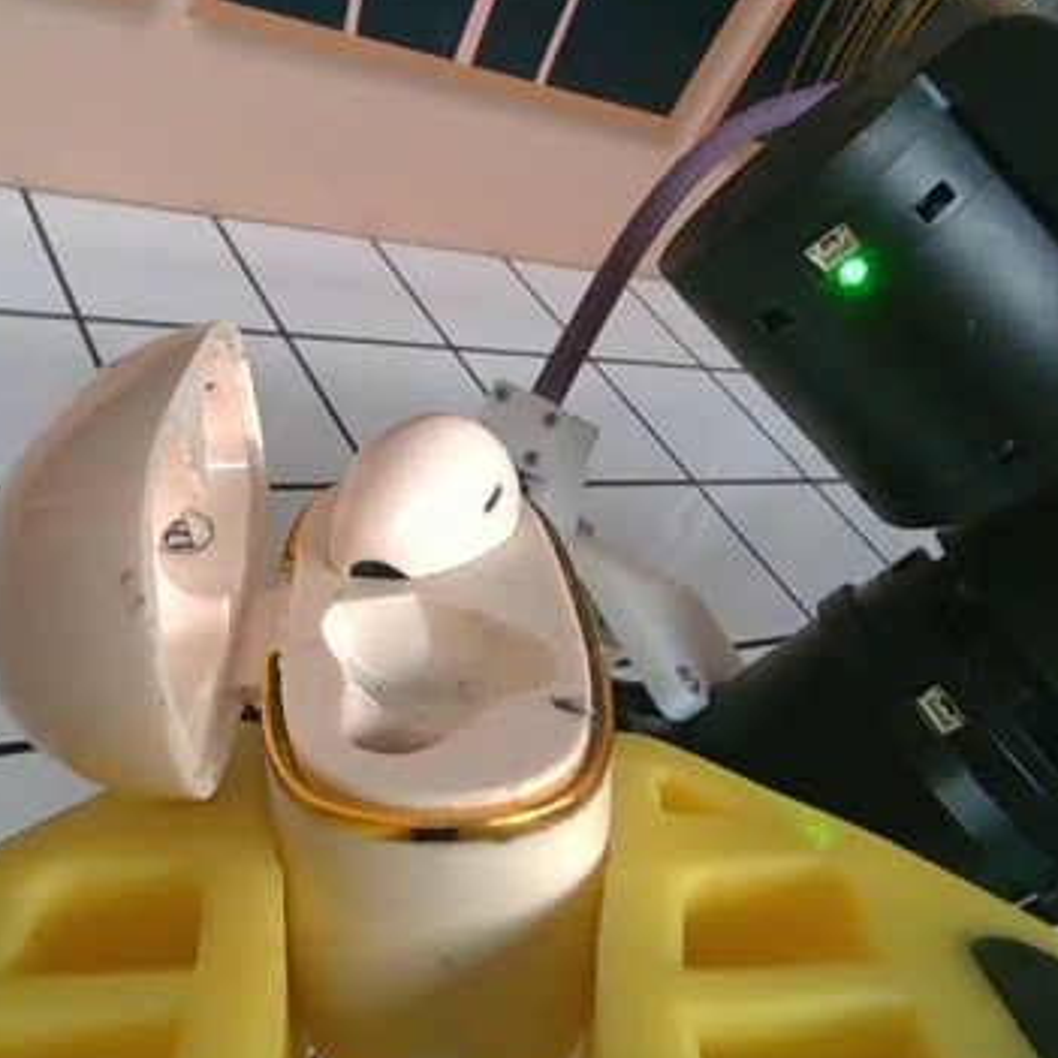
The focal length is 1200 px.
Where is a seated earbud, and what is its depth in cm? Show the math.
Location: (426, 501)
Edges: (339, 497), (519, 497)
Apparent size = 519 - 339 = 180 px
Actual size ~ 1.4 cm
Depth = focal length * actual size / apparent size = 1200 * 1.4 / 180 = 9.3 cm
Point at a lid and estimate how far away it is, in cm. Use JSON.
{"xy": [125, 535], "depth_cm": 6.5}
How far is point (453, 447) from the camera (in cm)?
9.4
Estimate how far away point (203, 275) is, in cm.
56.3
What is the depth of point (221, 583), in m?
0.087
